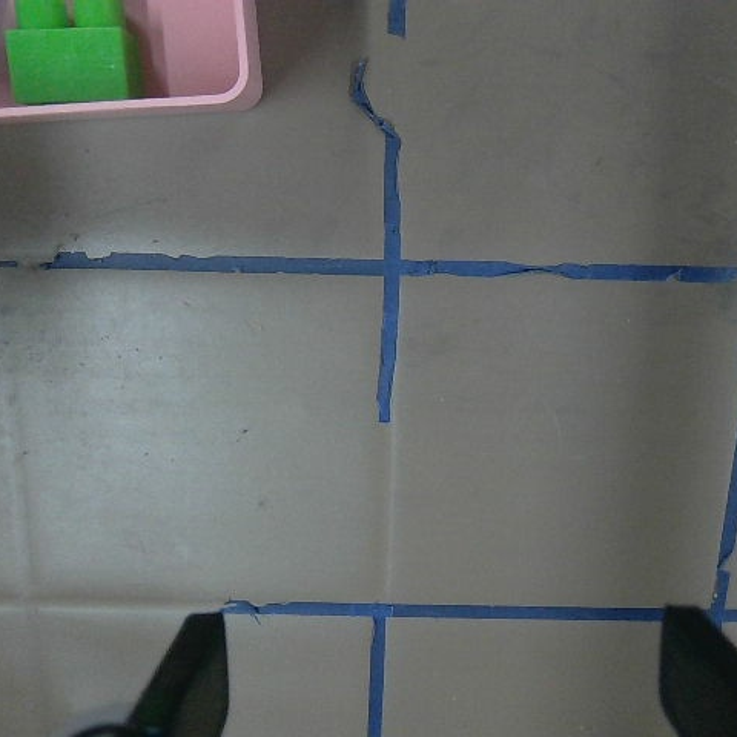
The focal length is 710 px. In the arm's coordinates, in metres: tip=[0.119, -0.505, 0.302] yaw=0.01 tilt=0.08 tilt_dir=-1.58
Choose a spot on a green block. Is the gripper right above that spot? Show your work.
Green block: pixel (69, 60)
Going straight down, the gripper lands at: (407, 378)
Gap right in the image ~ -0.182 m
Gap up in the image ~ 0.188 m
Image right, in the arm's axes = (cos(yaw), sin(yaw)) = (cos(0.01), sin(0.01)) = (1.000, 0.010)
Image up, in the arm's axes = (-sin(yaw), cos(yaw)) = (-0.010, 1.000)
Move = gap right * image right + gap up * image up = -0.182 * (1.000, 0.010) + 0.188 * (-0.010, 1.000) = (-0.184, 0.186) m
Target = tip + move = (0.119, -0.505) + (-0.184, 0.186) = (-0.065, -0.319) m
Distance to move = sqrt((-0.184)**2 + 0.186**2) = 0.262 m
Lined up (within 0.02 m)? 0.262 >= 0.02, so no
